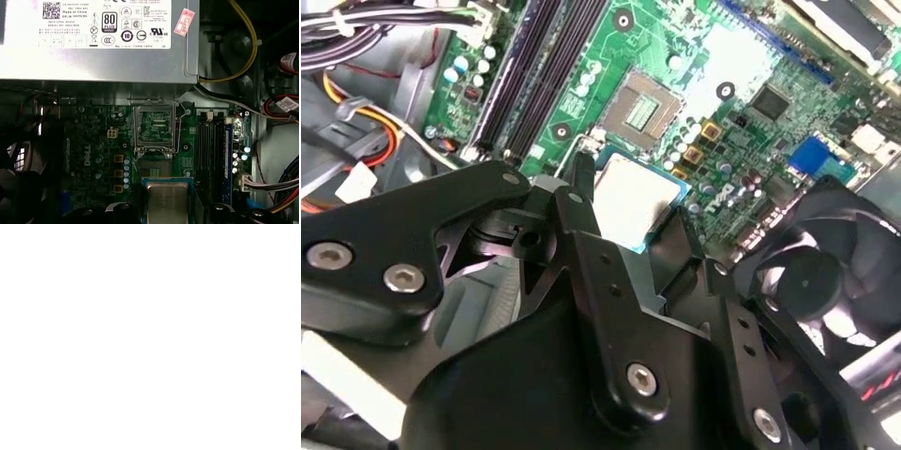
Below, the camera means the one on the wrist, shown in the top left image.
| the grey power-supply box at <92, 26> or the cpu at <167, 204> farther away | The cpu. |
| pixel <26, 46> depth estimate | 12.2 centimetres. |
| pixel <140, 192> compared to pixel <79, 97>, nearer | Pixel <140, 192>. |
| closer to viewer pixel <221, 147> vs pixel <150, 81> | Pixel <150, 81>. |
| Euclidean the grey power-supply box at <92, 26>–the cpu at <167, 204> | 12.9 centimetres. |
